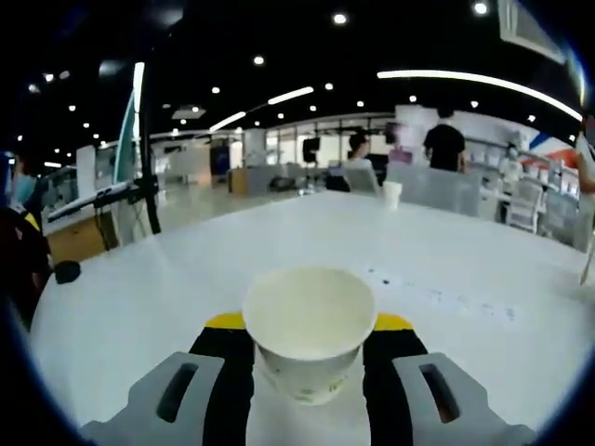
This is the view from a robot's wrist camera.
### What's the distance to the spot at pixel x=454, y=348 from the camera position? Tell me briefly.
Along the camera's viewing axis, the spot at pixel x=454, y=348 is 14 cm out.

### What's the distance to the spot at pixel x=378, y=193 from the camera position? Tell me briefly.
Along the camera's viewing axis, the spot at pixel x=378, y=193 is 223 cm out.

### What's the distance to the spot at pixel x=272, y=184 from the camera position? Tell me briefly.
Along the camera's viewing axis, the spot at pixel x=272, y=184 is 619 cm out.

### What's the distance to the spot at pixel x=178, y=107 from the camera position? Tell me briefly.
Along the camera's viewing axis, the spot at pixel x=178, y=107 is 401 cm out.

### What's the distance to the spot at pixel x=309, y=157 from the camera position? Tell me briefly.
Along the camera's viewing axis, the spot at pixel x=309, y=157 is 498 cm out.

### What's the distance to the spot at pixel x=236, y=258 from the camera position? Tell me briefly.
Along the camera's viewing axis, the spot at pixel x=236, y=258 is 35 cm out.

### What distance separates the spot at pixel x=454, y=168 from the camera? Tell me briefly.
Looking through the camera, the spot at pixel x=454, y=168 is about 175 cm away.

